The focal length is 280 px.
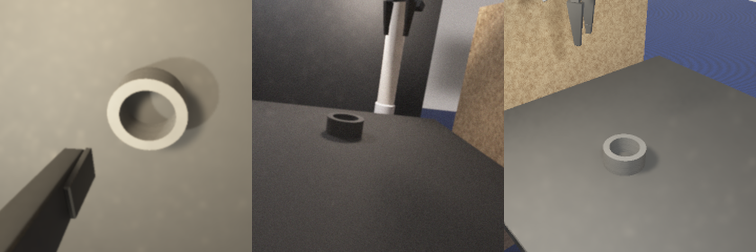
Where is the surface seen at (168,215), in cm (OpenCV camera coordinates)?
(8.2, 16.8, 52.3)

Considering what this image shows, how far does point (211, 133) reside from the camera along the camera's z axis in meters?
0.421

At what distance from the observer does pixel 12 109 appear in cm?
46.2

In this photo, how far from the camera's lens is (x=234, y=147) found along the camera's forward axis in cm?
42.5

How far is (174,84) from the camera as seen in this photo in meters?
0.360

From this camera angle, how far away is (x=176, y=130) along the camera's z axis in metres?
0.375

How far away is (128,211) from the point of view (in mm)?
533

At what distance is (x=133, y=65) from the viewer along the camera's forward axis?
0.391m

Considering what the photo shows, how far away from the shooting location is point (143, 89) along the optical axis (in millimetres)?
354

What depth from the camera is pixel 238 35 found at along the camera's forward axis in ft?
1.119

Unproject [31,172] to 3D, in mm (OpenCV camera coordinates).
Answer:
(-153, 77, 520)

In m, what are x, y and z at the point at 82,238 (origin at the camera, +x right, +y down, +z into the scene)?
(-0.080, 0.220, 0.588)
